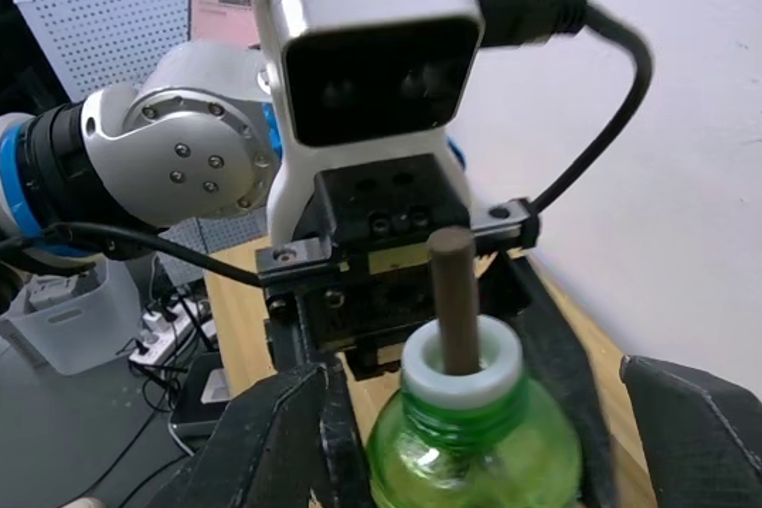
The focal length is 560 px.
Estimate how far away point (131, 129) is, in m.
0.21
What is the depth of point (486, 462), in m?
0.10
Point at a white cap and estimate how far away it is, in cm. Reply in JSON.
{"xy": [459, 392], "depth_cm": 9.6}
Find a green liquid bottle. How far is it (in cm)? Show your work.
Location: (475, 454)
Edge pixels: (371, 475), (578, 446)
Span in the image = √((578 − 371)² + (475 − 446)²) = 209 px
True span ≈ 4.1 cm
Distance from the camera = focal length × true span ÷ span in the image = 560 × 4.1 ÷ 209 = 11.0 cm
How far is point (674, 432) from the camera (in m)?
0.09
